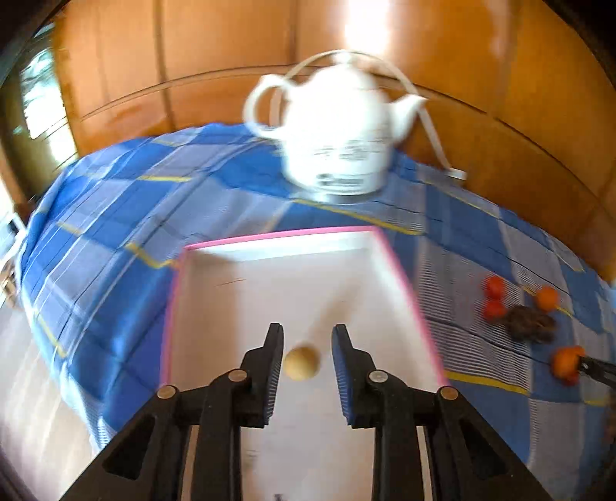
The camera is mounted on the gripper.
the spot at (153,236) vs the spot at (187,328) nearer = The spot at (187,328)
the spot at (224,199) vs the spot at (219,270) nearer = The spot at (219,270)
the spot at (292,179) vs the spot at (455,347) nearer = The spot at (455,347)
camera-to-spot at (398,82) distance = 30.0 cm
